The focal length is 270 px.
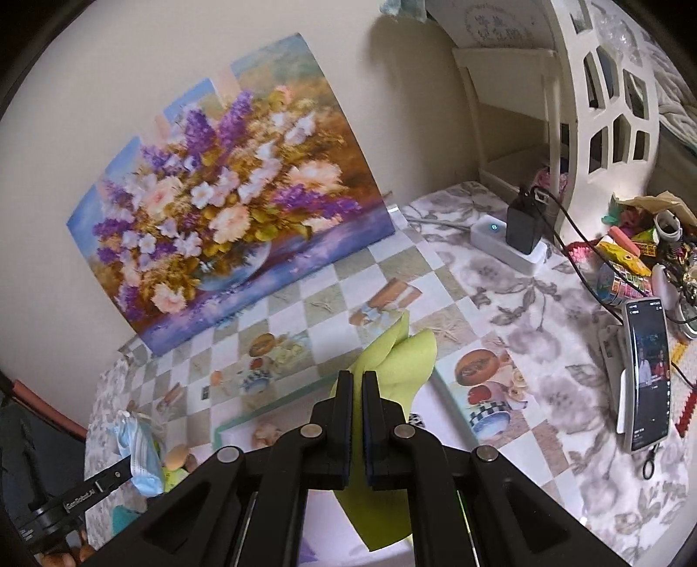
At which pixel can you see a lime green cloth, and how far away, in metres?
(399, 363), 0.137 metres

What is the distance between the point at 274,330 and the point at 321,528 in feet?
0.955

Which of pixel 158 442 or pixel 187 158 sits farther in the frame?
pixel 158 442

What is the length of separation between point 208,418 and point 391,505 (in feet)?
1.229

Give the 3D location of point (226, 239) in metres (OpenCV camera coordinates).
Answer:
(-0.210, -0.113, 0.400)

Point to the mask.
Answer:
(138, 454)

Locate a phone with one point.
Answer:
(645, 375)

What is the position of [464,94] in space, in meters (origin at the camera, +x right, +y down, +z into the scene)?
(0.222, -0.423, 0.372)

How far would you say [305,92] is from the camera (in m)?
0.301

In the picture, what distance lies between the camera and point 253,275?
0.440 metres

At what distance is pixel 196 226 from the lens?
14.92 inches

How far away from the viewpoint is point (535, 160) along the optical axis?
1.510ft

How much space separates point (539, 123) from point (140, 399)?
3.872 ft

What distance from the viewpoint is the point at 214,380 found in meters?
0.393

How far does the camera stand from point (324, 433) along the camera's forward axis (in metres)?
0.074

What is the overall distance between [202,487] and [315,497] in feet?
0.819

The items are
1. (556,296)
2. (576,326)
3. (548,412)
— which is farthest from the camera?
(556,296)

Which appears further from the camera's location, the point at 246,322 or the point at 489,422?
the point at 246,322

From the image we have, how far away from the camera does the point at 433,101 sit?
1.245 ft

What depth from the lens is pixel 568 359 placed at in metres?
0.225
